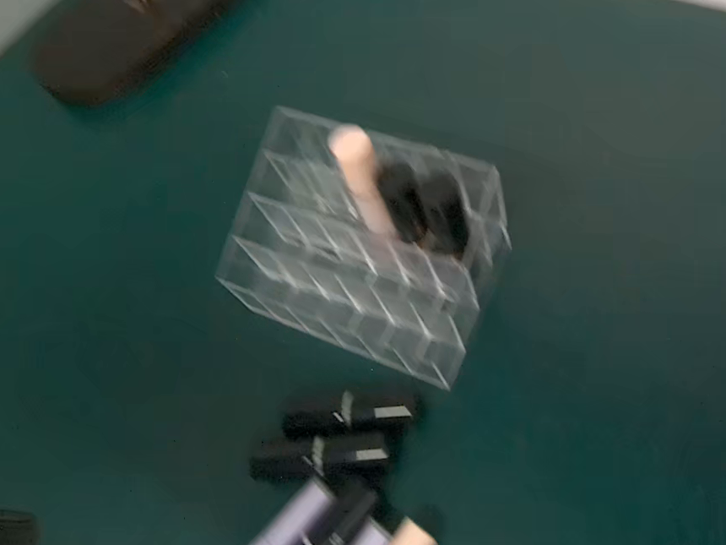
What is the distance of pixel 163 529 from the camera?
0.35 meters

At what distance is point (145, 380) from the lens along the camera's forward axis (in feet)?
1.31

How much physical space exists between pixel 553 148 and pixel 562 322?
0.424 ft

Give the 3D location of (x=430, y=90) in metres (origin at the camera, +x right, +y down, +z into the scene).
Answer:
(0.057, -0.136, 0.454)

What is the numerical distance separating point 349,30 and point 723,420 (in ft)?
1.37

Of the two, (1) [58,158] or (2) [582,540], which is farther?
(1) [58,158]

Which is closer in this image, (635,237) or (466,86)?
(635,237)

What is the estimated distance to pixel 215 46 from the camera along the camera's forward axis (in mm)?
553

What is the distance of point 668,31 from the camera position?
0.41m

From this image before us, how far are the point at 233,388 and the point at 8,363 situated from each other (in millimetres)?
162

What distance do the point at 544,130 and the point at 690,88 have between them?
11.4cm

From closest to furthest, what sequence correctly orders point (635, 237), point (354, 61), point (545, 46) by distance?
point (635, 237) < point (545, 46) < point (354, 61)

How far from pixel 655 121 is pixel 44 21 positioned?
0.60 metres

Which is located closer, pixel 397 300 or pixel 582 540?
pixel 582 540

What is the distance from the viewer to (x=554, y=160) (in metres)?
0.39

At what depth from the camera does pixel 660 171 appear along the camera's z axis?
355 mm

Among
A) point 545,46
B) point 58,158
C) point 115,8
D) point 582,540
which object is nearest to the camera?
point 582,540

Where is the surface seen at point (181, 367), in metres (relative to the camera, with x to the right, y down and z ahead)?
(-0.108, 0.055, 0.397)

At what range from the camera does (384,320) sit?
1.198 ft

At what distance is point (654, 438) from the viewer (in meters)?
0.28

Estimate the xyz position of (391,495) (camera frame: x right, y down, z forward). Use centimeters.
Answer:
(1.8, 11.3, 31.5)

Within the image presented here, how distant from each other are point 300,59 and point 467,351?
0.30 metres

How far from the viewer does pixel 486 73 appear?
0.45 meters
